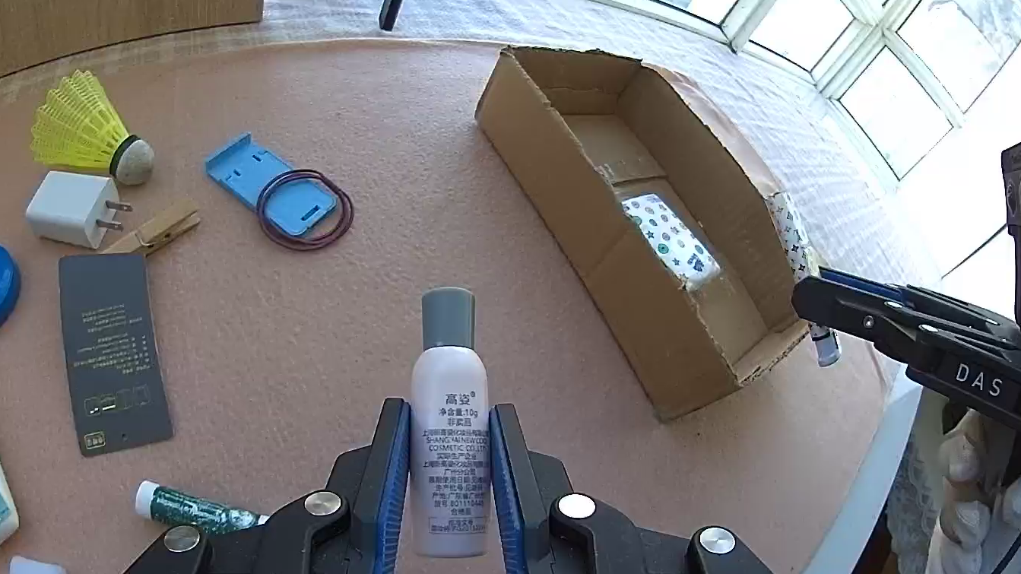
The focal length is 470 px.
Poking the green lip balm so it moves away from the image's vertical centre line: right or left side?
Right

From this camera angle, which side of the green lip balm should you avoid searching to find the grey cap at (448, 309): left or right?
Left

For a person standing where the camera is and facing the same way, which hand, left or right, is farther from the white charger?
Right

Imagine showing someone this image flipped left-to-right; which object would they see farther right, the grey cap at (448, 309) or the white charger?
The white charger

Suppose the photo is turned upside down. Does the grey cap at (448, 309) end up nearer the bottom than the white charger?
No

